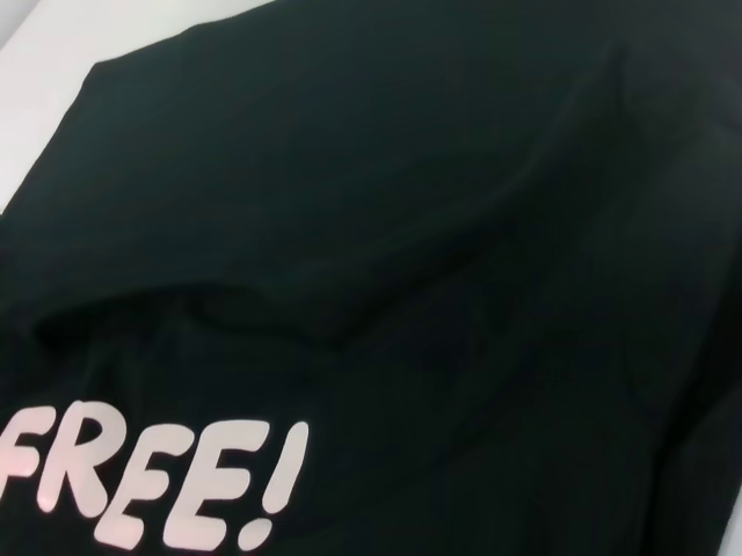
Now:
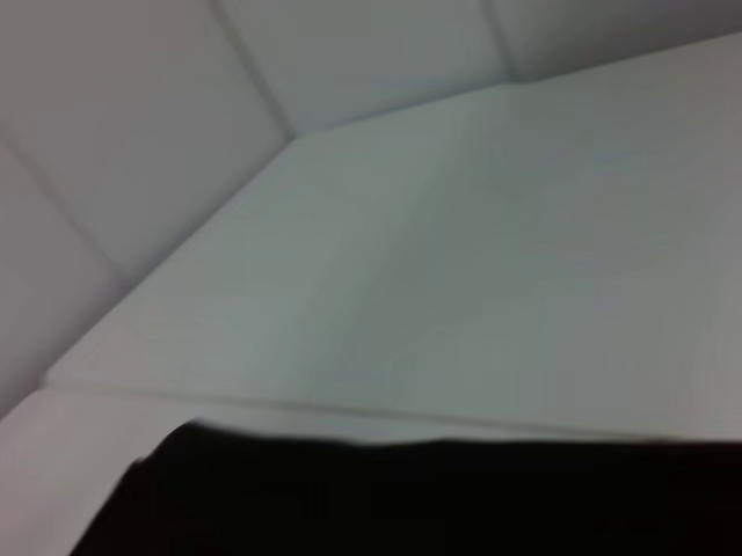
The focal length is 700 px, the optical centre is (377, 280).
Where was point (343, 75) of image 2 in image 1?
out of view
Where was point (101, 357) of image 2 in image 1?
out of view
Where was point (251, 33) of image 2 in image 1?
out of view
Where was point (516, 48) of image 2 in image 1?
out of view
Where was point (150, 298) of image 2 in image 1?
out of view
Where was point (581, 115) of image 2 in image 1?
out of view
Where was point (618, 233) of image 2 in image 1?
out of view
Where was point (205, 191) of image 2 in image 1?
out of view
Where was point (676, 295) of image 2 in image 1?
out of view
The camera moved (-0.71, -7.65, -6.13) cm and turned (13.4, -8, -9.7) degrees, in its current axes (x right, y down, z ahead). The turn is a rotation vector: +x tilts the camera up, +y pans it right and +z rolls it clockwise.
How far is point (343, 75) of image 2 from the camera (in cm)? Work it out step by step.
Match in image 1: out of view, so can't triangulate
Depth ≈ 103.3 cm
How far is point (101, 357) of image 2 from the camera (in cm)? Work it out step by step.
Match in image 1: out of view, so can't triangulate
Depth ≈ 79.2 cm
